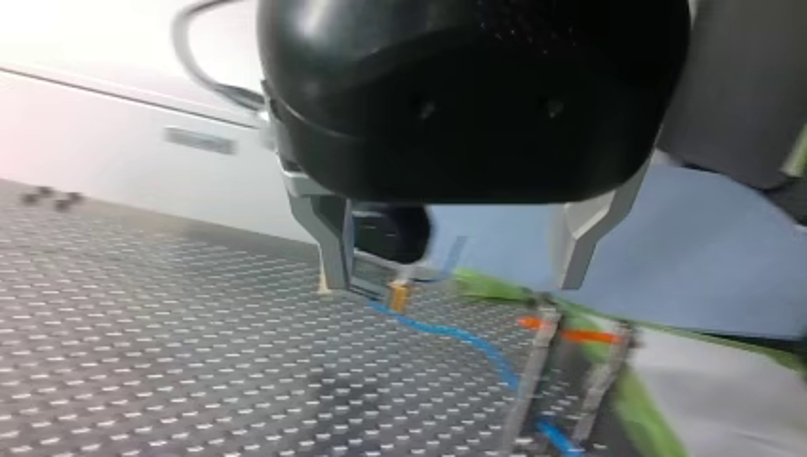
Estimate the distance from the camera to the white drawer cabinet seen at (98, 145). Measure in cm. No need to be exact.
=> Approx. 104 cm
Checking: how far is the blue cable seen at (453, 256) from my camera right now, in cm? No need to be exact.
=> Approx. 77 cm
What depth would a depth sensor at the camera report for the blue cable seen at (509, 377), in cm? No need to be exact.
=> Approx. 48 cm
